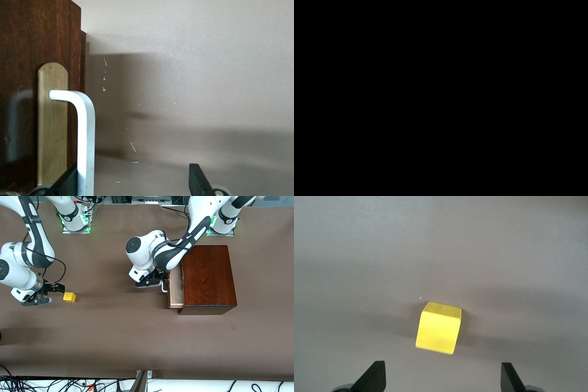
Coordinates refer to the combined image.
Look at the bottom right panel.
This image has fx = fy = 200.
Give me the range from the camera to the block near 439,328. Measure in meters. 0.242
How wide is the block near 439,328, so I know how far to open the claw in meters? 0.050
